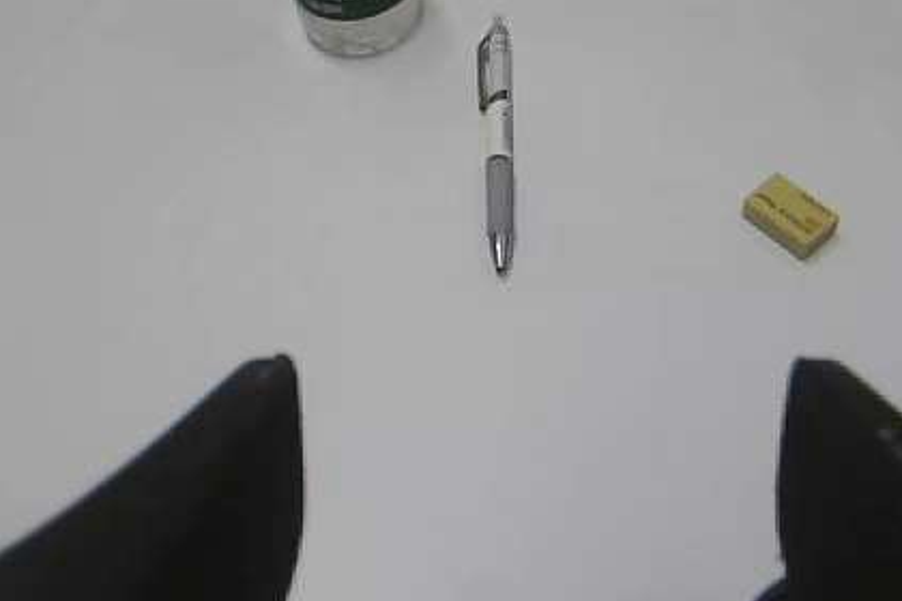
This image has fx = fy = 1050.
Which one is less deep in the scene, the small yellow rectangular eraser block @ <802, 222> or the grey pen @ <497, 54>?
The small yellow rectangular eraser block

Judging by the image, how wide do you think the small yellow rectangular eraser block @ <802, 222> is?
Around 0.024 meters

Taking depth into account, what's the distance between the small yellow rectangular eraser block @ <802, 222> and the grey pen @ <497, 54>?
Around 0.160 meters

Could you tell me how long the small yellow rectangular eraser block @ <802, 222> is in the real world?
Around 0.034 meters

